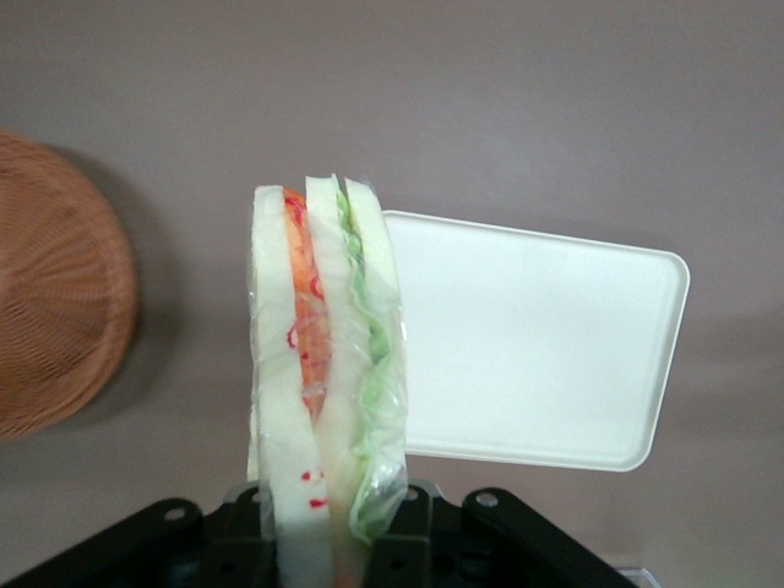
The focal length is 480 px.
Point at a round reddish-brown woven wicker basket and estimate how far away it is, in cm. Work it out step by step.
Position in the image: (66, 260)
Edge pixels: (68, 164), (68, 415)
Size in pixels = 415 - 164 = 251 px
Physical size: about 24.4 cm
Distance from the camera = focal length * physical size / size in pixels = 480 * 24.4 / 251 = 46.7 cm
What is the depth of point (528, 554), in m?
0.094
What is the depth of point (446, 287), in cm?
52.8
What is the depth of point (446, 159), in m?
0.512
